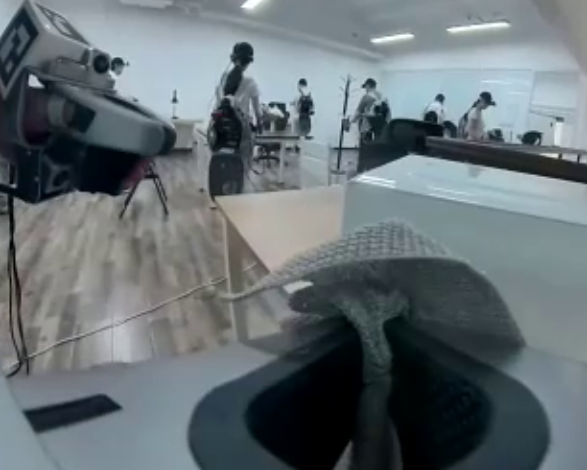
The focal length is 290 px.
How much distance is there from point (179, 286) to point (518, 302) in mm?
1896

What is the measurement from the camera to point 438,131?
1279 mm

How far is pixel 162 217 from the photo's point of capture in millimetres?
2829

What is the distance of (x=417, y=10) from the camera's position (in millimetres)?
4301

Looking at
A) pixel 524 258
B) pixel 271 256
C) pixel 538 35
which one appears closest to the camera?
pixel 524 258

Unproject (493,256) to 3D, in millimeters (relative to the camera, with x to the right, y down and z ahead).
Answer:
(191, 28, 241)

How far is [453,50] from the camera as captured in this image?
13.786 ft

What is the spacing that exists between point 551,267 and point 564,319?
0.069 meters

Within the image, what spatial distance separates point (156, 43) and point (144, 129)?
5.733m

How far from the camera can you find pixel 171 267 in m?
2.062

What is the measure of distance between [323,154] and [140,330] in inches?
59.59

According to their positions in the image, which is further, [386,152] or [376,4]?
[376,4]

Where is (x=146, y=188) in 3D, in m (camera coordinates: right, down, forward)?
(-1.809, -0.502, 3.569)

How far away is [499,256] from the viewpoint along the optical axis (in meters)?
0.237

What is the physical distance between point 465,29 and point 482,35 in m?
0.552

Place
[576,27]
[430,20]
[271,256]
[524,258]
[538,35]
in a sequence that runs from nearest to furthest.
[524,258] < [271,256] < [576,27] < [538,35] < [430,20]

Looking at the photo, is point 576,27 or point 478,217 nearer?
point 478,217

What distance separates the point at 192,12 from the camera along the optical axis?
4.321m

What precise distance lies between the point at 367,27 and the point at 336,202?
5.923 meters

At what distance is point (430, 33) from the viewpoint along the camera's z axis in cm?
439.2

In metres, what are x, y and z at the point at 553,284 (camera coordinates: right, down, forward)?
(0.248, 0.063, 0.215)

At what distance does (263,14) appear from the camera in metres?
4.780

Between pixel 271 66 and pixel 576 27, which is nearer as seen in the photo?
pixel 576 27
